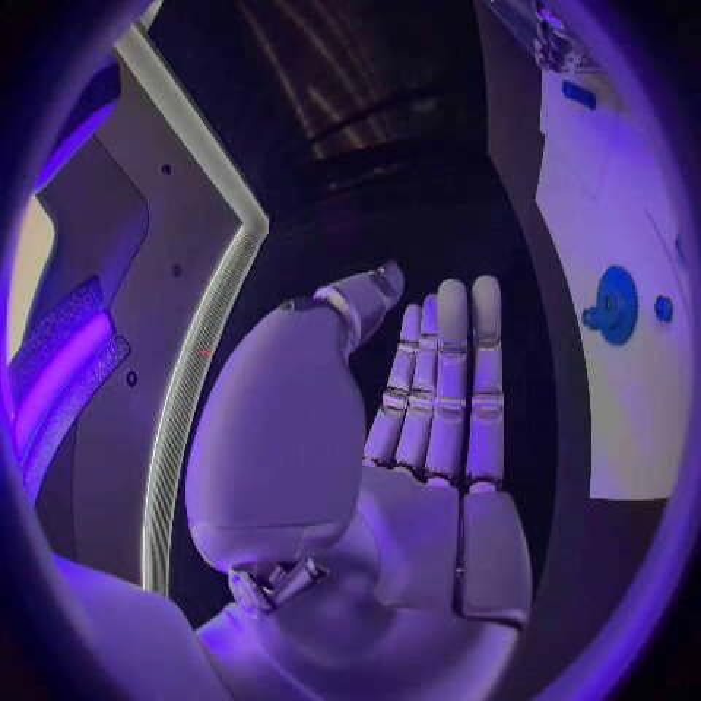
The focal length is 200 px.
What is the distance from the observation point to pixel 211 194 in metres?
1.123

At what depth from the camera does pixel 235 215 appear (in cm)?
138.5

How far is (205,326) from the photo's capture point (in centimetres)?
127.2

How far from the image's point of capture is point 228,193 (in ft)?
4.074

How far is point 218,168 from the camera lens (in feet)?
3.573

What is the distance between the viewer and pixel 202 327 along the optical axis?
4.103ft

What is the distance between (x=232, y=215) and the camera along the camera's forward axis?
1.362 meters
